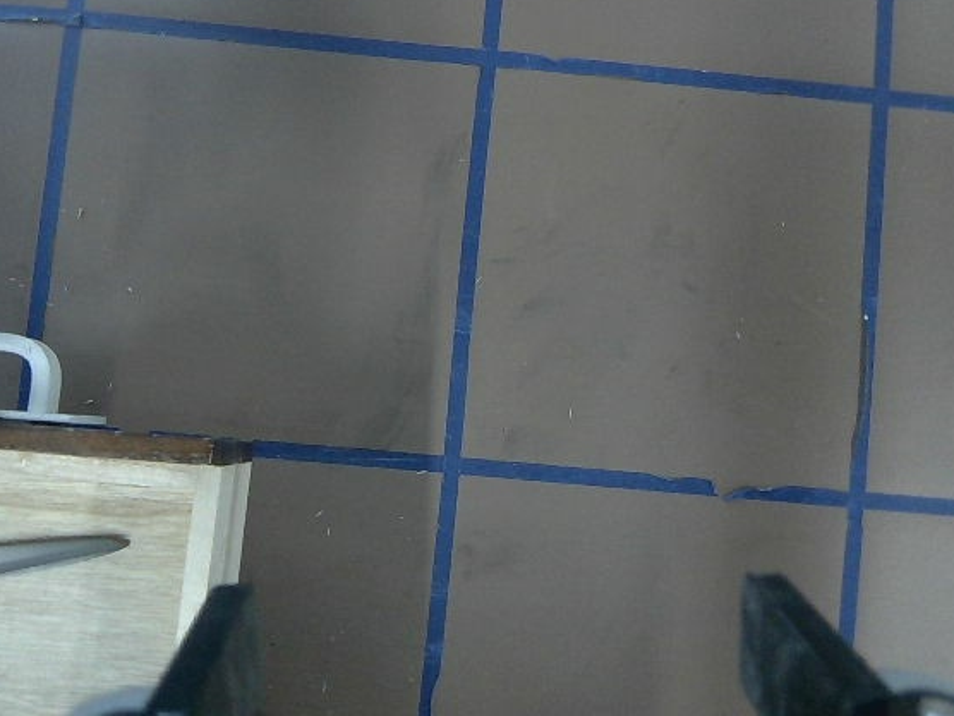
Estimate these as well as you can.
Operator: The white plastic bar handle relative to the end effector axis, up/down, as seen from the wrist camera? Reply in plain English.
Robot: 19 millimetres up in the tool frame.
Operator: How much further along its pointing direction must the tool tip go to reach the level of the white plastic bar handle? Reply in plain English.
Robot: The white plastic bar handle: 155 millimetres.
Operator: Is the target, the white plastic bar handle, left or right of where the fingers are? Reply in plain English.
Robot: Confirmed: left.
